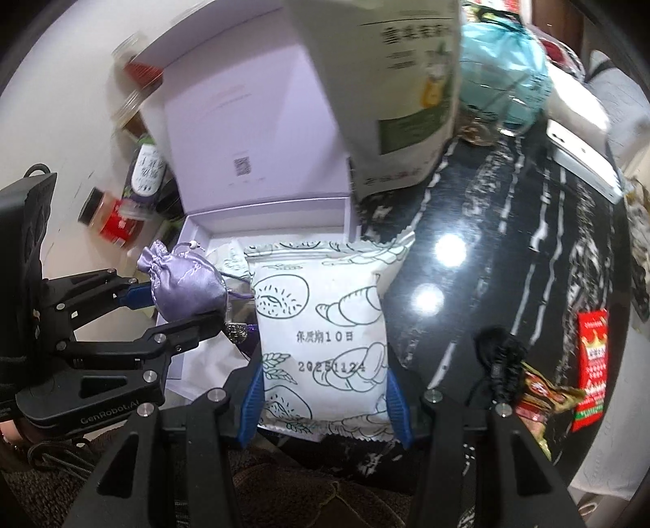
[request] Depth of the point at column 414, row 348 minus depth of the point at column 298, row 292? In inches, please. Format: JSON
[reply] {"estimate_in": 5.4}
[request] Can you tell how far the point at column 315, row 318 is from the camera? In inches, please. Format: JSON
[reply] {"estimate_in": 3.7}
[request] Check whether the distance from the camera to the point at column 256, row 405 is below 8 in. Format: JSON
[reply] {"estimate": true}
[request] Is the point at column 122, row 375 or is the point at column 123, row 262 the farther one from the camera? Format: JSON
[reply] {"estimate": "point at column 123, row 262"}
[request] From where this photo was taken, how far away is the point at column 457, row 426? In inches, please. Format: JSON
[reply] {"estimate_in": 2.3}
